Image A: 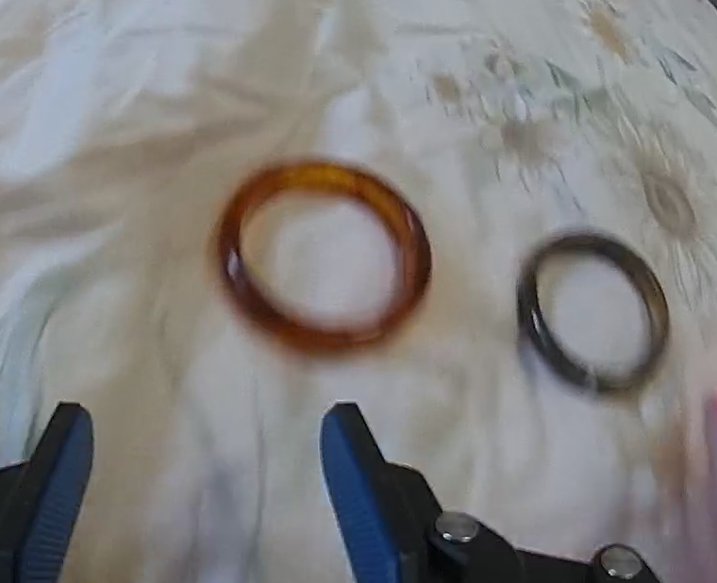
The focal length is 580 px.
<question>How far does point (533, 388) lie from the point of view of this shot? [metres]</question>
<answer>approx. 0.219 meters</answer>
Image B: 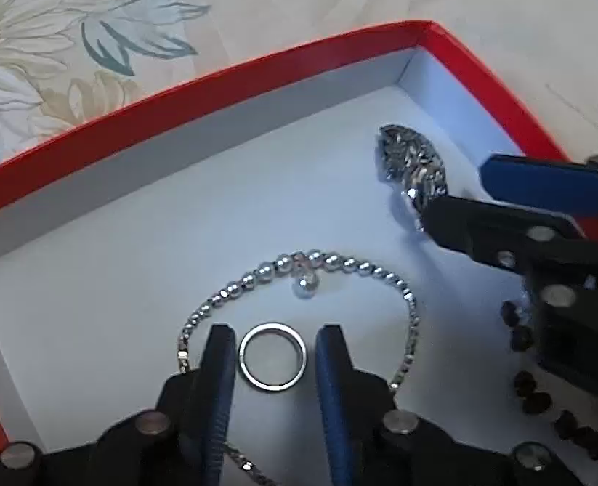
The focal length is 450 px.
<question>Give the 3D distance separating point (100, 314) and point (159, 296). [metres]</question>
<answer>approx. 0.020 meters</answer>
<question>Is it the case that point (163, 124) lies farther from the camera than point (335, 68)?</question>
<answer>no</answer>
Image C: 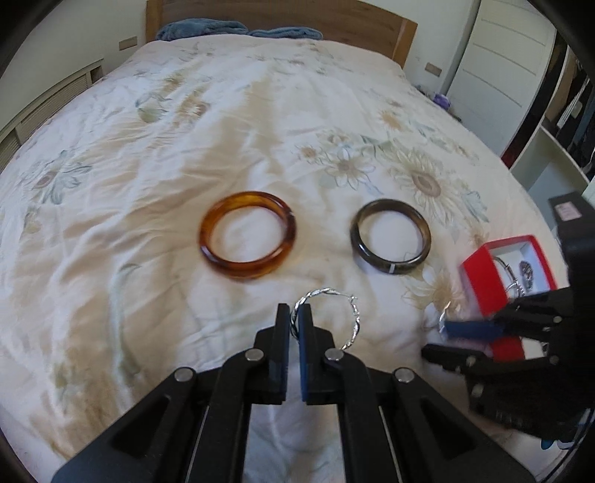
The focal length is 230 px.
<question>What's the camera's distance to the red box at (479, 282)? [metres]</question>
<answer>approx. 0.172 meters</answer>
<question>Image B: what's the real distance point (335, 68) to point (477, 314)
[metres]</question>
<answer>approx. 0.108 meters</answer>
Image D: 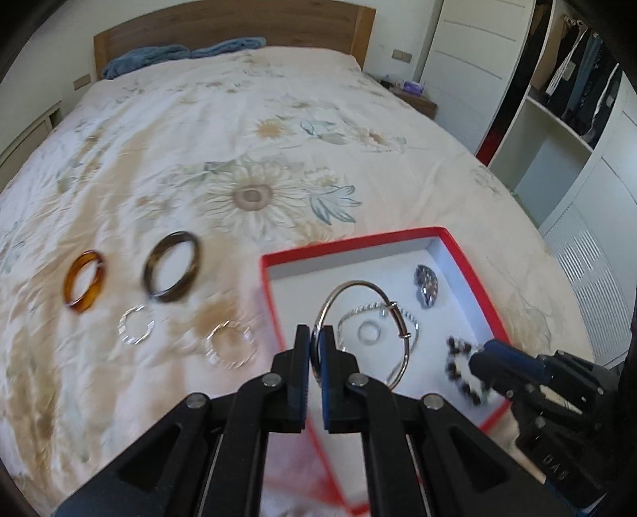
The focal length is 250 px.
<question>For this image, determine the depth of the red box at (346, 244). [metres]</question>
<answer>approx. 0.216 meters</answer>
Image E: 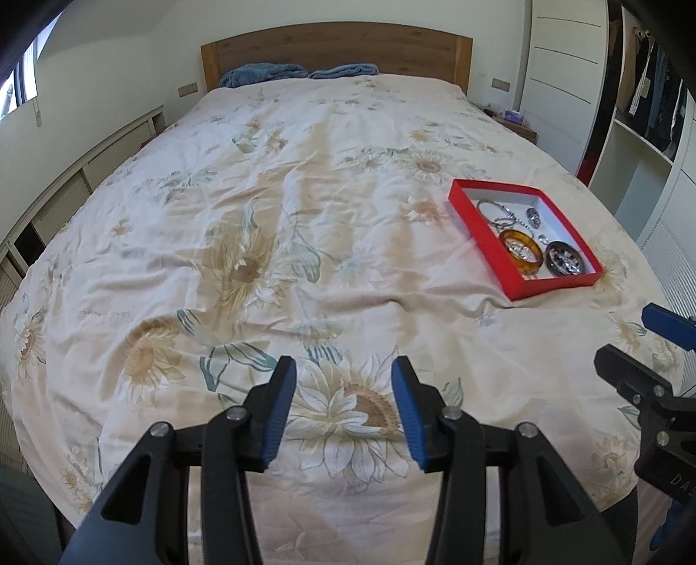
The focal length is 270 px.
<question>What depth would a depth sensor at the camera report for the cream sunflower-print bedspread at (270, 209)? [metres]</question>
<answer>approx. 0.370 meters</answer>
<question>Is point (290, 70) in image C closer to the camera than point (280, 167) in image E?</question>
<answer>no</answer>
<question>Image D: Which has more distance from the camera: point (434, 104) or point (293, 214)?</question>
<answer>point (434, 104)</answer>
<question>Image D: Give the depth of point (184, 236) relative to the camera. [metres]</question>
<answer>approx. 0.225 meters</answer>
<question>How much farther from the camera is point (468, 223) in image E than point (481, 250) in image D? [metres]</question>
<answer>0.055 meters</answer>
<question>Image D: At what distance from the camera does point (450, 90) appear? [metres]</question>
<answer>approx. 1.140 meters</answer>
